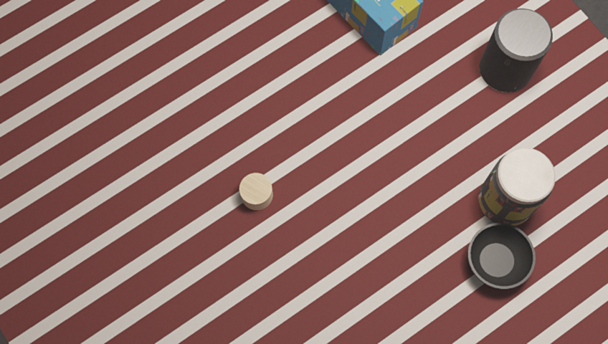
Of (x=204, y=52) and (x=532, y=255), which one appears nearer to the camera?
(x=532, y=255)

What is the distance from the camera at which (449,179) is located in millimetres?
1120

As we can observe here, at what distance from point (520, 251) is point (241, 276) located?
14.17 inches

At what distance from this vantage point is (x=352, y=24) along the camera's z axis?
1182 mm

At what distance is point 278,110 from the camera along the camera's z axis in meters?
1.152

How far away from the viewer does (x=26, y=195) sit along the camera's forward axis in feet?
3.665

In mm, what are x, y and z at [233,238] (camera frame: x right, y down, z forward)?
(-93, 87, 1097)

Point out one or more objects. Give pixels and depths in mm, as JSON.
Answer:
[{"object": "bowl", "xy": [501, 256], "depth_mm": 1083}, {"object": "cylinder", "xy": [256, 191], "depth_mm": 1086}]

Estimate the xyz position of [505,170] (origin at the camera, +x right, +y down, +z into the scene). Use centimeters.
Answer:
(24.2, -0.2, 100.2)

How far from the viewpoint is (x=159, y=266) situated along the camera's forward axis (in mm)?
1086

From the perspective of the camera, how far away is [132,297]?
1074mm

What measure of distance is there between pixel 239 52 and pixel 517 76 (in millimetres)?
381

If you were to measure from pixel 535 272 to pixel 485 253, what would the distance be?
0.068 m

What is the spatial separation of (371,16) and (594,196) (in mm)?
380

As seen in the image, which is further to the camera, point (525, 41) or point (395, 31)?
point (395, 31)

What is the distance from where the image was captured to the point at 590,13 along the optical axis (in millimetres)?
2066

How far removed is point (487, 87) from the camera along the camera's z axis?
45.69 inches
